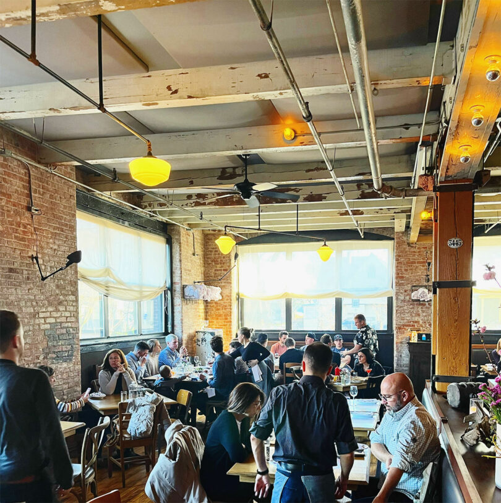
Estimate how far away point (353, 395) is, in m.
5.406
